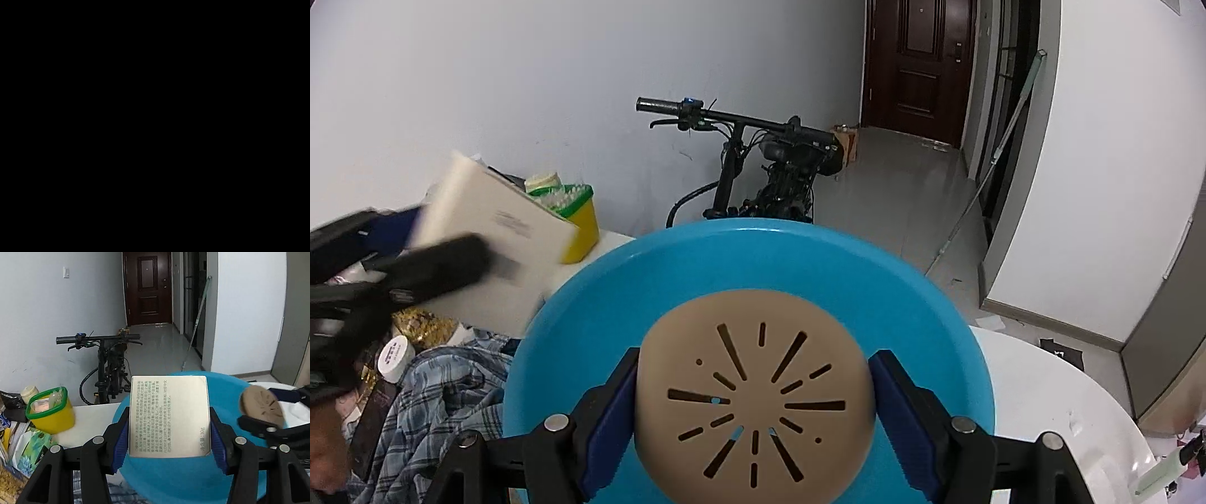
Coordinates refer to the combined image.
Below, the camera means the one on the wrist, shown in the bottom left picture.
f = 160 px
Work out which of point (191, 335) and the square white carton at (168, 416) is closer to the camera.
square white carton at (168, 416)
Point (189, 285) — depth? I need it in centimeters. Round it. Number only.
239
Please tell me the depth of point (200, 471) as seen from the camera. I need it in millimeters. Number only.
265
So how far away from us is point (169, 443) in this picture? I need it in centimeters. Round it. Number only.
9
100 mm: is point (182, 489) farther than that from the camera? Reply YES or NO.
YES
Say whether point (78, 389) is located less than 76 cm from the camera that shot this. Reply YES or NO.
NO
